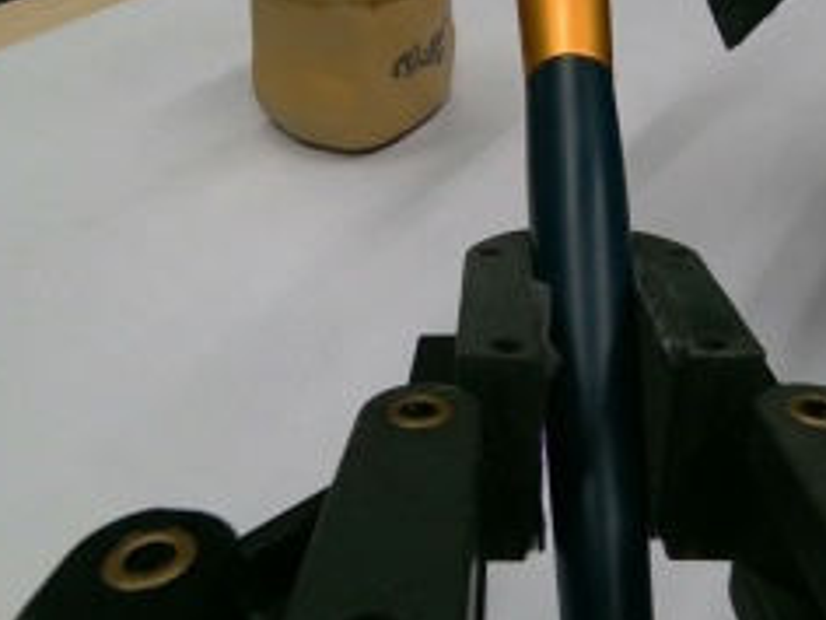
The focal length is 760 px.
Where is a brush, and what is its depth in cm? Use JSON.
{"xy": [579, 281], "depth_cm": 9.2}
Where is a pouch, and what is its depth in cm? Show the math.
Pixel: (351, 33)
Edges: (253, 25), (449, 13)
Span in pixels = √((449 - 253)² + (25 - 13)²) = 196 px
Physical span ≈ 7.2 cm
Depth = focal length × physical span / span in pixels = 760 × 7.2 / 196 = 27.9 cm
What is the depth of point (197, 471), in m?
0.19
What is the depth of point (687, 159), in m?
0.31
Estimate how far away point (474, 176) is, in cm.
29.4
